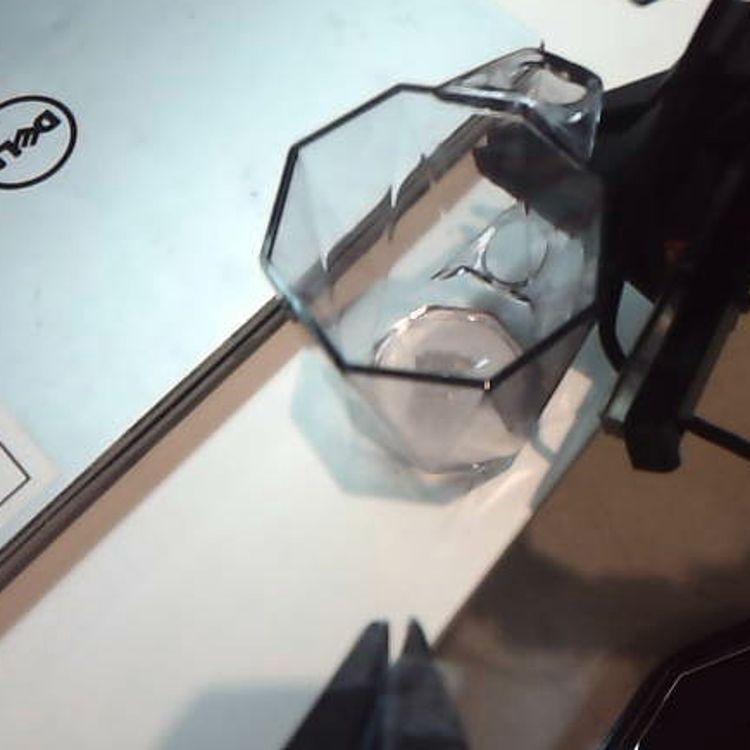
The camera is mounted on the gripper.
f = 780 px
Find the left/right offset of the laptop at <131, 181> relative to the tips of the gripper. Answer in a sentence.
The lateral shift required before the jaws line up with the laptop at <131, 181> is 11.3 centimetres to the left.
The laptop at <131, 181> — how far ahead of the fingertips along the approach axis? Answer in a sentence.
Only counting the approach direction, the laptop at <131, 181> is forward of the fingertip plane by 20.4 centimetres.
